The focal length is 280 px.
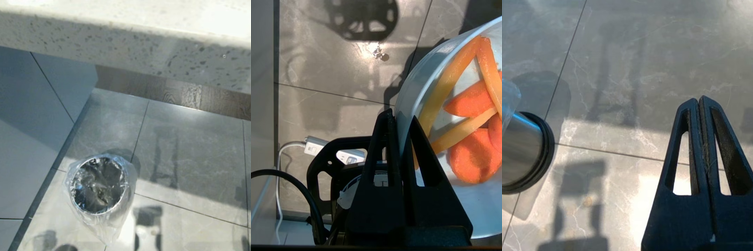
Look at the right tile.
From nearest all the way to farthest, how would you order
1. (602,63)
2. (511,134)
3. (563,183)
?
(511,134) < (563,183) < (602,63)

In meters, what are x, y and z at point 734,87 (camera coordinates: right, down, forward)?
(0.291, -0.102, 0.722)

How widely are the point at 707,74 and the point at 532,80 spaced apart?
1.702 feet

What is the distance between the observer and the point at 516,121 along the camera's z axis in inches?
27.59

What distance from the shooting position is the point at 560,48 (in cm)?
90.5

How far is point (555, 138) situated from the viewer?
814mm

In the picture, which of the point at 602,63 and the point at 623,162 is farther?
the point at 602,63

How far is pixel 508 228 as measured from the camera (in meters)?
0.767

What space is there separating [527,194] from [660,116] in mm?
399

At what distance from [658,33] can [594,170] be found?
1.446ft

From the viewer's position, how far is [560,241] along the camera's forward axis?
0.720 metres

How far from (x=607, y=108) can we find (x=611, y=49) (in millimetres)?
191

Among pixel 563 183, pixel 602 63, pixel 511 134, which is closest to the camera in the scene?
pixel 511 134

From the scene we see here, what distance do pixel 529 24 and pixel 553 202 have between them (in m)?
0.581

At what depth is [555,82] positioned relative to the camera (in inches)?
34.25

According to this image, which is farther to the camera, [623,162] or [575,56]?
[575,56]

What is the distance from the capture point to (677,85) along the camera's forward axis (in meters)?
0.768

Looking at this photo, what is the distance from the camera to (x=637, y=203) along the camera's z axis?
2.288ft

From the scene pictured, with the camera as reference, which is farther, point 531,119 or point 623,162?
point 531,119

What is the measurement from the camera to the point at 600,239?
695 millimetres

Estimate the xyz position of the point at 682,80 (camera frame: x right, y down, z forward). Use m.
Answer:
(0.157, -0.127, 0.769)

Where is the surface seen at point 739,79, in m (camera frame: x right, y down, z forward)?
(0.307, -0.126, 0.725)

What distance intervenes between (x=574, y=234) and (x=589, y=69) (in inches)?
17.86
